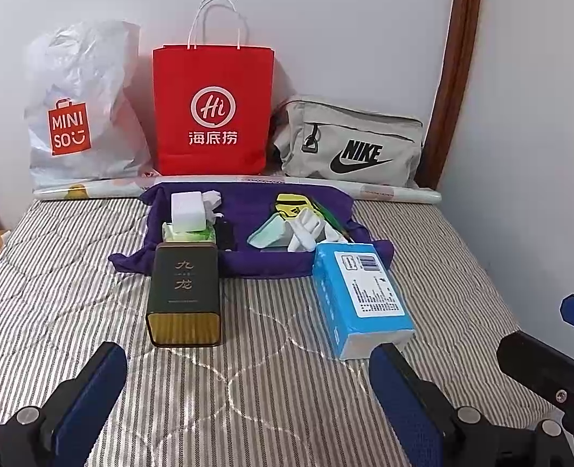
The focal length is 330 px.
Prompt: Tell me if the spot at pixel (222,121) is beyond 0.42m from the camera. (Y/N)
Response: Y

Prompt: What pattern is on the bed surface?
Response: It has thin stripes with a quilted, curving stitch line.

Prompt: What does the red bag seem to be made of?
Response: It seems to be made of paper.

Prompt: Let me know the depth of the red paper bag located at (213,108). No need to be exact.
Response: 0.59m

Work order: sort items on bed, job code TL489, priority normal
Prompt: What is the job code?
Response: TL489

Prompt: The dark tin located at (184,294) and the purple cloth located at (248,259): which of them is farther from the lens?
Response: the purple cloth

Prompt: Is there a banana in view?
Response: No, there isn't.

